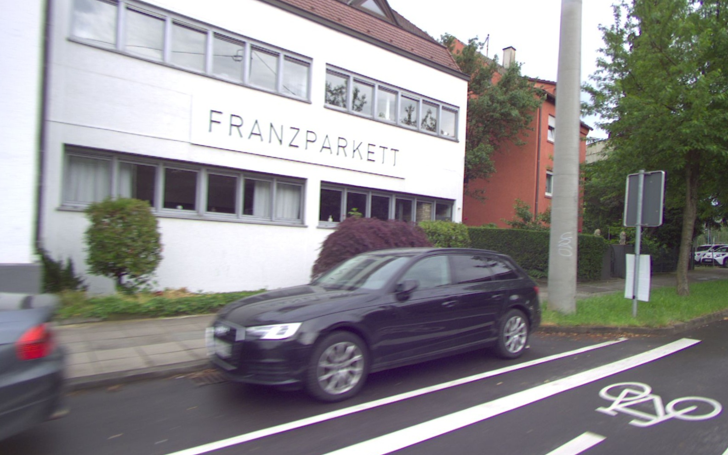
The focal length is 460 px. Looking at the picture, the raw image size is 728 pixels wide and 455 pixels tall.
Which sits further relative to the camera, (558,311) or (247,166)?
(247,166)

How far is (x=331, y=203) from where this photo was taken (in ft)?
71.4

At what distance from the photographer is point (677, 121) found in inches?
372

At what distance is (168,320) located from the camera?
745 cm

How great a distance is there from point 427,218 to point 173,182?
1026 centimetres

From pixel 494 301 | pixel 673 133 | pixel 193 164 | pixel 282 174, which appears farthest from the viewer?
pixel 282 174

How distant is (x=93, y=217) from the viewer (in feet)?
37.8

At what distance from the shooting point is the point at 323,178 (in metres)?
15.5

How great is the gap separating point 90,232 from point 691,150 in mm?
14138

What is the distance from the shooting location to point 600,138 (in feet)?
41.4

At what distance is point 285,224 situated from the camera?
48.1 feet

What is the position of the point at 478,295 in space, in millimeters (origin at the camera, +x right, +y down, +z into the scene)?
(1427, 812, 5630)

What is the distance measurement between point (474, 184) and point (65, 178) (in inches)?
759

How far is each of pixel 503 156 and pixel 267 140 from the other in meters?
14.2

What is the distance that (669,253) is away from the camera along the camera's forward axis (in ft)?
74.8

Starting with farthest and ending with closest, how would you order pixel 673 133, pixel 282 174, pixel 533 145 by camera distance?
pixel 533 145 > pixel 282 174 > pixel 673 133

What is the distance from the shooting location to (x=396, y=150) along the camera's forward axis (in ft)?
56.8

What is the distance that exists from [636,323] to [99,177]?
12.8 meters

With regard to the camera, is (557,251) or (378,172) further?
(378,172)

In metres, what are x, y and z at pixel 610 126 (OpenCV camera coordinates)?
(5.69, -2.24, 10.45)

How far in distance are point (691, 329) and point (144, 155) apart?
12975mm

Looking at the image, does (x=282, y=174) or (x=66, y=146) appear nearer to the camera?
(x=66, y=146)

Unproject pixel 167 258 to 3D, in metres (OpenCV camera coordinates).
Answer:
(-5.38, 0.81, 12.61)
